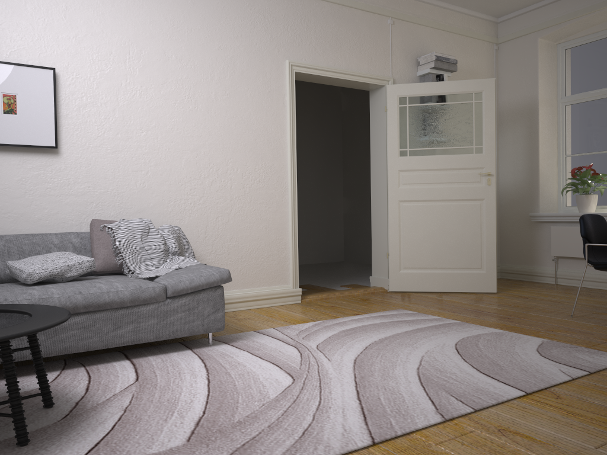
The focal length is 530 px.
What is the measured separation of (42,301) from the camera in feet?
9.10

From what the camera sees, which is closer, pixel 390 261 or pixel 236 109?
pixel 236 109

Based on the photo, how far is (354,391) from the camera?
2.44 metres

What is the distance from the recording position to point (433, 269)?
544 centimetres

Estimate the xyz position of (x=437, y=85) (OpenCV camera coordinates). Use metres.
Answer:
(1.16, -1.46, 5.36)

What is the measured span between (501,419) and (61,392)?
6.57 feet

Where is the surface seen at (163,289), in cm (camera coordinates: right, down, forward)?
(-95, 36, 312)

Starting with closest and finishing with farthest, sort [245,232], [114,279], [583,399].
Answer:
[583,399], [114,279], [245,232]

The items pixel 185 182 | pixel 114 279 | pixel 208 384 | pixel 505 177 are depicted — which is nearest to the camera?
pixel 208 384

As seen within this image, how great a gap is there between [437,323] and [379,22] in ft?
10.7

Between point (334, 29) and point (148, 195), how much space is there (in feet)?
8.08

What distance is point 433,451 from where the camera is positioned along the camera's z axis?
6.03 ft

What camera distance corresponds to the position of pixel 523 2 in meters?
5.95

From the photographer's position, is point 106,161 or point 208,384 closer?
point 208,384

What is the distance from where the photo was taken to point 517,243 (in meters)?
6.37

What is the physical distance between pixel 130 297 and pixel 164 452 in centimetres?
134

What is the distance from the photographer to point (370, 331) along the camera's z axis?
368 cm

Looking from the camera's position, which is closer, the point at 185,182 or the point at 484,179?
the point at 185,182

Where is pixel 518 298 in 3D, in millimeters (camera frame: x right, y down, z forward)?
(1846, 674, 4999)

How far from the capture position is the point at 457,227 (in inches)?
212

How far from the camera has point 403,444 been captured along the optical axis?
1.90 meters

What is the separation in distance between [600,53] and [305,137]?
15.1 ft

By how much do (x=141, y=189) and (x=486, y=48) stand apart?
4502 millimetres
